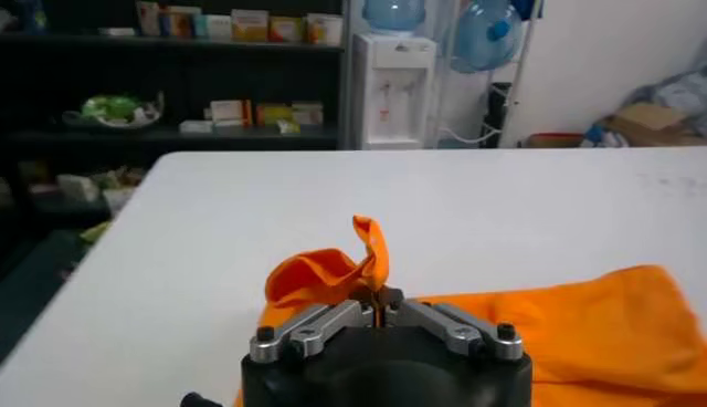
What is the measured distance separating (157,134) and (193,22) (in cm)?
50.0

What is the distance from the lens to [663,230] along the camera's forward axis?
0.494 meters

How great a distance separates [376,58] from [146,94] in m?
1.096

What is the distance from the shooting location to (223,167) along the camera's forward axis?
23.33 inches

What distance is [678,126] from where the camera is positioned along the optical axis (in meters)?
1.974

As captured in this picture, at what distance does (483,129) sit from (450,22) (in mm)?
703

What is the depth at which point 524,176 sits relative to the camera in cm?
61.8

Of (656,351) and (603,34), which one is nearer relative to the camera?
(656,351)

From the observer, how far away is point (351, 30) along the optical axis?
1.635 metres

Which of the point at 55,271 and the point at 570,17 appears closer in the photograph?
the point at 55,271

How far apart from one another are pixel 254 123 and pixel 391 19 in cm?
79.1

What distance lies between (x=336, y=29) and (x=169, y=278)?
1.370m

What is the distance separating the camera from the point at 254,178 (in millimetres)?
564

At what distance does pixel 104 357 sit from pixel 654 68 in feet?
9.261

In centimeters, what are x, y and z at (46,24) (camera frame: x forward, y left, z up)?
(138.8, 119.5, 70.0)

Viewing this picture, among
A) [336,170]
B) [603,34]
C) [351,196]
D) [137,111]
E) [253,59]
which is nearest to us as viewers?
[351,196]

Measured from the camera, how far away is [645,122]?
6.467 feet

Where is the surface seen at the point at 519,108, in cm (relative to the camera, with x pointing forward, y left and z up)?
(210.0, -94.7, 56.8)

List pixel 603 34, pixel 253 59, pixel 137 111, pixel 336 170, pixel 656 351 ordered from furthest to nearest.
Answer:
pixel 603 34 → pixel 253 59 → pixel 137 111 → pixel 336 170 → pixel 656 351

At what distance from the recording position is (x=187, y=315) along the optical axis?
331 millimetres

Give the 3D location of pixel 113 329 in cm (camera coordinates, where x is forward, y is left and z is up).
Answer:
(31.5, 21.4, -10.7)

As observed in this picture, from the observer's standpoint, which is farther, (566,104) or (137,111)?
(566,104)

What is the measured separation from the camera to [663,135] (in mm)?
1933
